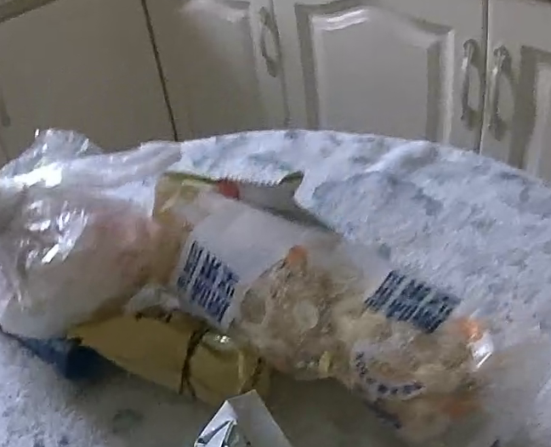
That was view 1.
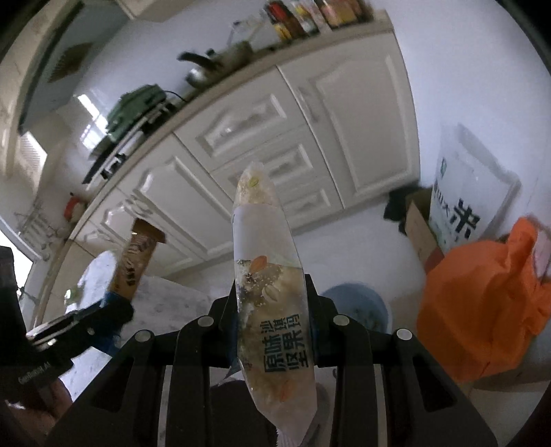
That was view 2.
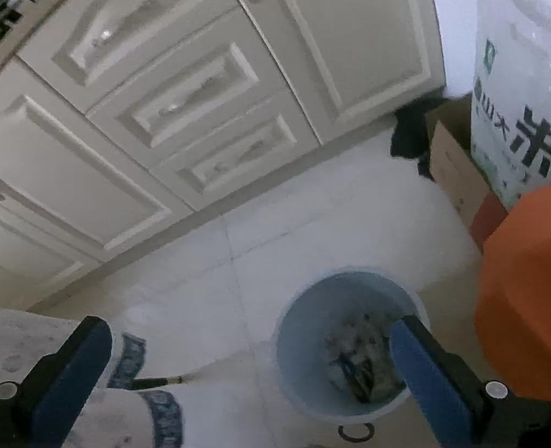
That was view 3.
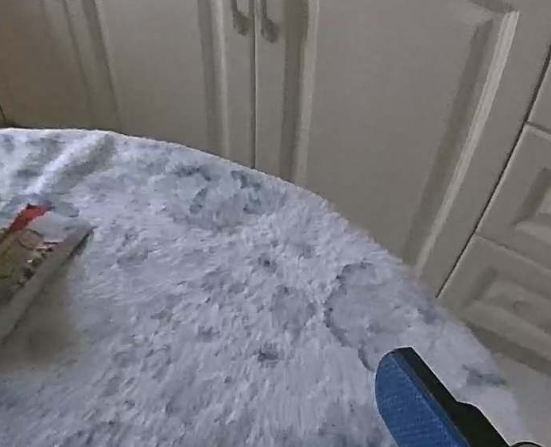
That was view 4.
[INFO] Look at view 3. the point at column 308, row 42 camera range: 0.64 meters
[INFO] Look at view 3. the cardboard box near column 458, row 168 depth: 0.63 meters
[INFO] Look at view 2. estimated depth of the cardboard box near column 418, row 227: 0.62 meters
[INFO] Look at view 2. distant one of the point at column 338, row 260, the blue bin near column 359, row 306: the point at column 338, row 260
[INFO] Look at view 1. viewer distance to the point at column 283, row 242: 0.17 meters
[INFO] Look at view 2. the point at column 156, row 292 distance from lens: 0.35 meters
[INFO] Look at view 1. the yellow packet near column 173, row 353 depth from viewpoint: 0.18 meters
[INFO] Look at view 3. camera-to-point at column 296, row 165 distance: 0.97 meters
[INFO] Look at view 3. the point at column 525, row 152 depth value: 0.40 meters
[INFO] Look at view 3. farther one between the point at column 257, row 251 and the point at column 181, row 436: the point at column 257, row 251
